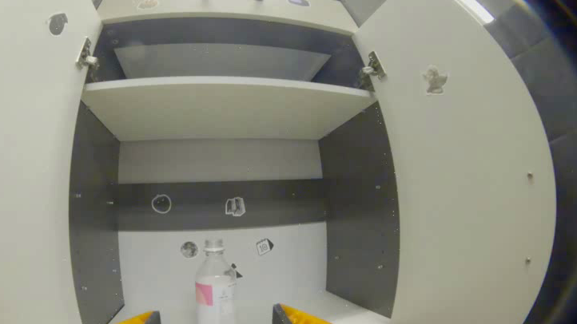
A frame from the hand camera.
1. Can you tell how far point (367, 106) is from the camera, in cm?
49 cm
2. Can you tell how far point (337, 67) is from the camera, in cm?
55 cm
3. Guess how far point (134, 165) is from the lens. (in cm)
49 cm
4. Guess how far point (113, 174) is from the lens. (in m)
0.44 m
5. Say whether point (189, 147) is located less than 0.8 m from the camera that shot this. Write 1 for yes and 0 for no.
1
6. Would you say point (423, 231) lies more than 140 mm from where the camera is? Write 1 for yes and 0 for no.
1
